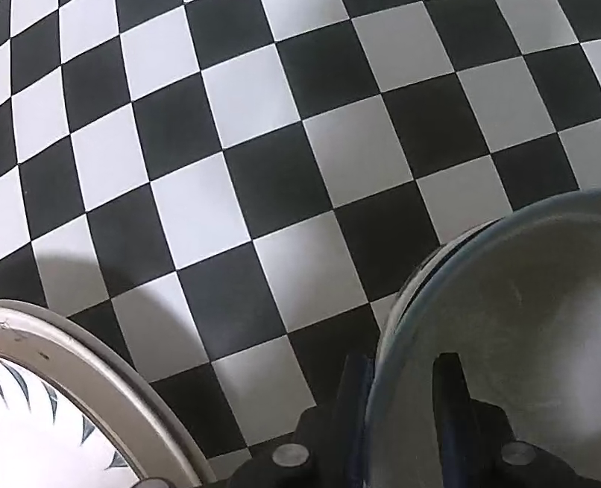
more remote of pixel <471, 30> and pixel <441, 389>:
pixel <471, 30>
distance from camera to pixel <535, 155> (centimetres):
21.1
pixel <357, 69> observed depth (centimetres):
22.1
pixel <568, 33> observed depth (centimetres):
21.4
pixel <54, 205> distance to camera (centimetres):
23.1
